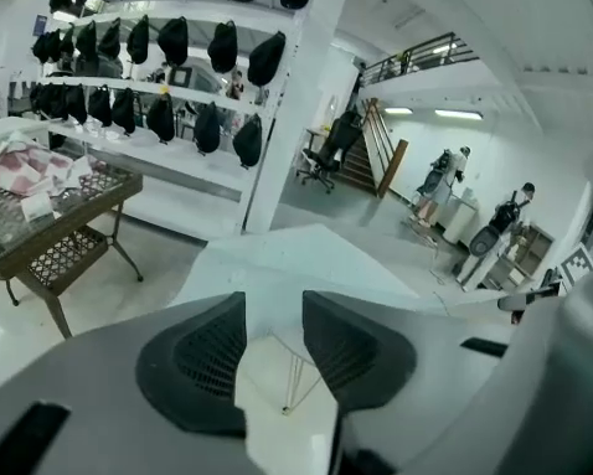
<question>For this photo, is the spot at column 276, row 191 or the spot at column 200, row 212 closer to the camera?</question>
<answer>The spot at column 200, row 212, it seems.</answer>
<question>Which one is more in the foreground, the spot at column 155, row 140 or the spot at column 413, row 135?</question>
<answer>The spot at column 155, row 140 is nearer the lens.</answer>
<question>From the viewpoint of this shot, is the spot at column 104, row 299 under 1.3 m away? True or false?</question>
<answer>True.</answer>
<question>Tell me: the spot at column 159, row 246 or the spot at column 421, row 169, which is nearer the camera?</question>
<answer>The spot at column 159, row 246 is in front.</answer>
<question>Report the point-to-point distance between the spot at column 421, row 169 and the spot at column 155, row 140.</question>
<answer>My estimate is 5.16 m.</answer>
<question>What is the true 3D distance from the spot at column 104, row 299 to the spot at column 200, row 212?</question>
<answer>Somewhere around 0.87 m.</answer>
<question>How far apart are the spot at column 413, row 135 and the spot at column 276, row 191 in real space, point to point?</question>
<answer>Best guess: 4.86 m.</answer>
